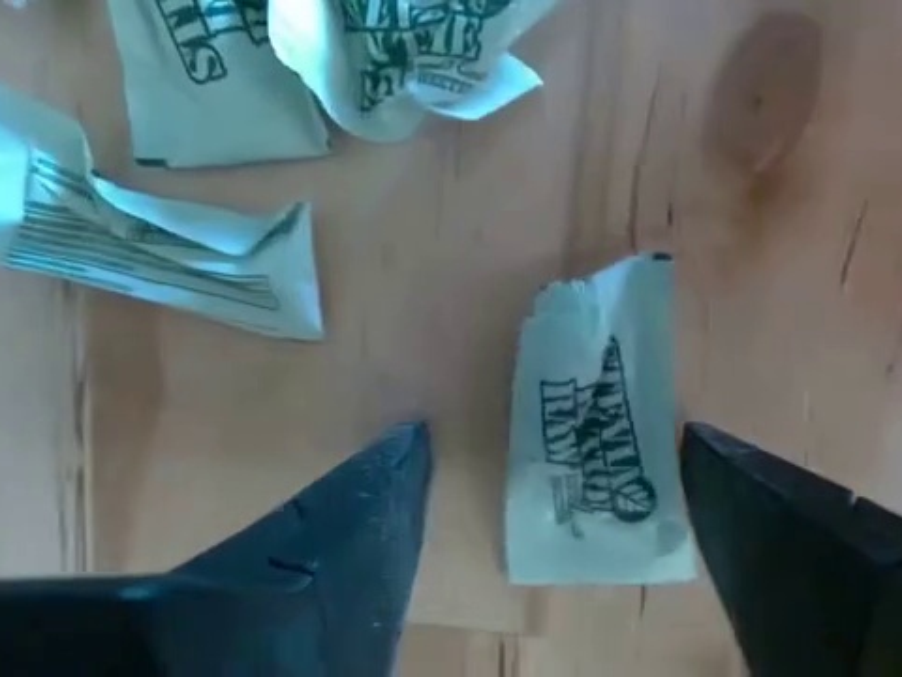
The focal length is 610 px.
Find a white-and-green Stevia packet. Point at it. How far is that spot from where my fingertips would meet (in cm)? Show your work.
Where the fingertips would meet: at (560, 444), depth ≈ 10.9 cm
White-and-green Stevia packet: at (596, 501), depth ≈ 10.9 cm
Ahead = object depth - fingertip depth = 10.9 - 10.9 = 0.0 cm
Right of the fingertips ≈ 0.6 cm
Down from the fingertips ≈ 1.0 cm
Distance = √(ahead² + right² + down²) = √(0.0² + 0.6² + 1.0²) = 1.2 cm
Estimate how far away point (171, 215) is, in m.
0.098
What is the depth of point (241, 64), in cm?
9.4
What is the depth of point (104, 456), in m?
0.111
